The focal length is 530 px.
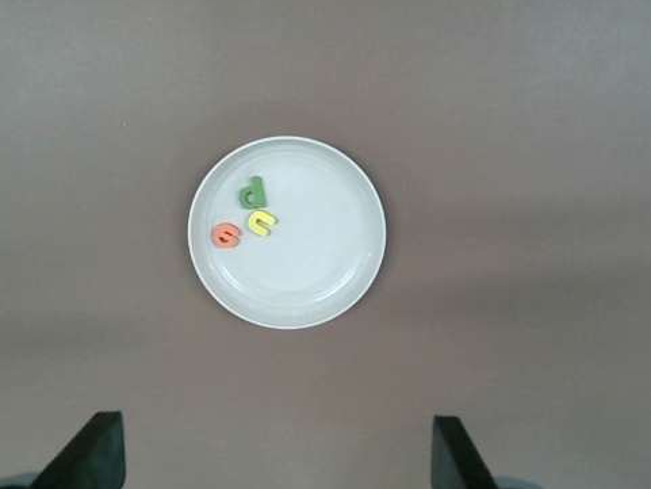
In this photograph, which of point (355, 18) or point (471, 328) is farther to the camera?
point (471, 328)

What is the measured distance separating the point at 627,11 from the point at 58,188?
1.941ft

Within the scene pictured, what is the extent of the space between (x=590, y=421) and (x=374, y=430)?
0.25 m

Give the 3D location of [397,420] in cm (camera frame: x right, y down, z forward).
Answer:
(8.2, 20.2, 60.6)

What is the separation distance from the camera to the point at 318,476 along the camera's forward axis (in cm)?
62.2

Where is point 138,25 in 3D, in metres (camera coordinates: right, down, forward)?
(-0.179, -0.211, 0.494)

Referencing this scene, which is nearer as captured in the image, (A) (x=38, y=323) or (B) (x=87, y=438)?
(B) (x=87, y=438)

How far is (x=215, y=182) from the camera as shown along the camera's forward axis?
51.8cm

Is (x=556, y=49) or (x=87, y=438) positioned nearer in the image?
(x=87, y=438)

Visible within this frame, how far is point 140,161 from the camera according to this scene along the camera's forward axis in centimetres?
52.7

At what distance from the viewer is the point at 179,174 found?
0.53 meters

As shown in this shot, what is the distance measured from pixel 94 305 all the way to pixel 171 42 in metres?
0.29

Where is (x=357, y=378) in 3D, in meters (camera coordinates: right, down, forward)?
(0.036, 0.150, 0.591)

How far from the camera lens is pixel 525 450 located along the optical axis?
619mm

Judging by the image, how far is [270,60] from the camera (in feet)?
1.66

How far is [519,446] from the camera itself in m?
0.62

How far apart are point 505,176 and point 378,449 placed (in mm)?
340

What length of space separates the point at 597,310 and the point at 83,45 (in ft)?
1.97

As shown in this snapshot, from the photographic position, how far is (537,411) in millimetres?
606

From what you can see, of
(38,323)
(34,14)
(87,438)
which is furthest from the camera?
(38,323)

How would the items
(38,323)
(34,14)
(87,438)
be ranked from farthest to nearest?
(38,323)
(34,14)
(87,438)

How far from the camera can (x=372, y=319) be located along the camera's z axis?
57.4cm

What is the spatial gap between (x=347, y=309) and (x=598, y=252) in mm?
277
